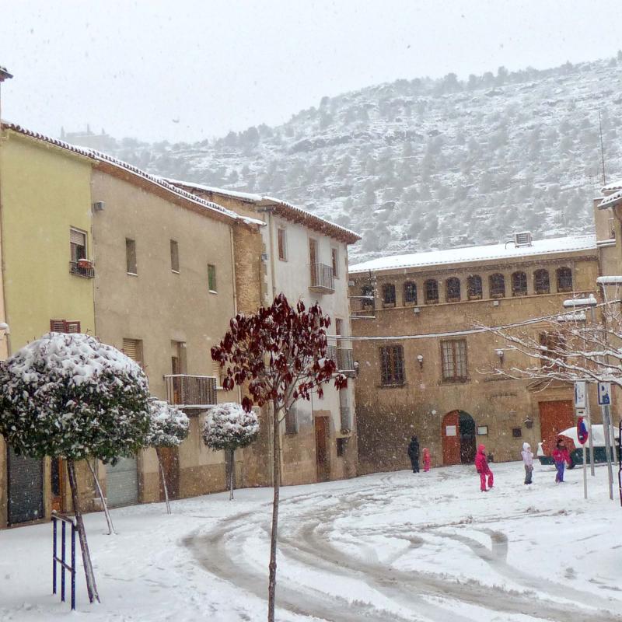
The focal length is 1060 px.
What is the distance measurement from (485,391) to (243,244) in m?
15.7

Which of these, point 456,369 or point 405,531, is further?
point 456,369

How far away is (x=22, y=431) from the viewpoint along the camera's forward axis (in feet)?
43.1

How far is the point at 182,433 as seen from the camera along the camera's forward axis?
89.9 feet

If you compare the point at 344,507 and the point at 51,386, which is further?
the point at 344,507

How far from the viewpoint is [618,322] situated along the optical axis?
24328mm

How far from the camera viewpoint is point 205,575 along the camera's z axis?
590 inches

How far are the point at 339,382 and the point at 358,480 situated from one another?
31058 mm

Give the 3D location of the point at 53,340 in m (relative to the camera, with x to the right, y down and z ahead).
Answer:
(-3.30, 0.38, 13.53)

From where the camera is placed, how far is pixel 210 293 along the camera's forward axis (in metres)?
36.3

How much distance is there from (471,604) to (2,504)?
14.2 m

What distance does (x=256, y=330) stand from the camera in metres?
10.9

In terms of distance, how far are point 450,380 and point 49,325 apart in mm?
26866

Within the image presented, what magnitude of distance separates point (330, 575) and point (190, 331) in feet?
66.2

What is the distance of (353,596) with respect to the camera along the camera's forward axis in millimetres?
13109

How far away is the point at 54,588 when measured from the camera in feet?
43.3

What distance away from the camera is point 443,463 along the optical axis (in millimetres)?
49094

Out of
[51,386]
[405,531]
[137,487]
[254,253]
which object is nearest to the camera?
[51,386]

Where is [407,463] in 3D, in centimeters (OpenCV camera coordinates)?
(455, 715, 4972)

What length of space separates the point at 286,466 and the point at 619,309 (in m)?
13.0

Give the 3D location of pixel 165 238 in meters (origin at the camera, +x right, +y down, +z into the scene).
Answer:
(-4.57, -2.28, 33.19)

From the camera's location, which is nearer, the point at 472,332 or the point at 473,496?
the point at 473,496

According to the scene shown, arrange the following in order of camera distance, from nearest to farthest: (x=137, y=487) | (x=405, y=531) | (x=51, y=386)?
1. (x=51, y=386)
2. (x=405, y=531)
3. (x=137, y=487)
